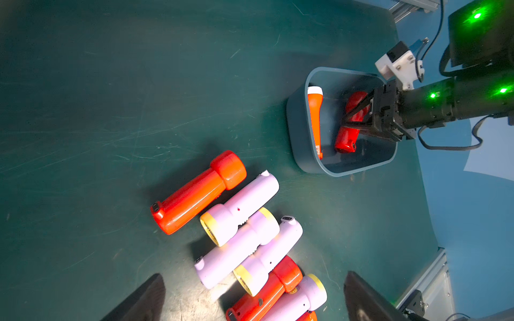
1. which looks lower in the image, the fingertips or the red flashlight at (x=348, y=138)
the fingertips
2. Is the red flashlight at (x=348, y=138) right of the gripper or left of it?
right
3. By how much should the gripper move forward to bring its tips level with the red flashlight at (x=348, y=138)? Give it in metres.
0.284 metres
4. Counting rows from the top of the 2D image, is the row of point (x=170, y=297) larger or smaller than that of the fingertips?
larger
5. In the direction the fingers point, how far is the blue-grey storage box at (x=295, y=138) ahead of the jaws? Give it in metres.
0.235 metres
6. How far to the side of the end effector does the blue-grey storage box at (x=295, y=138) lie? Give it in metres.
right: 0.071 metres
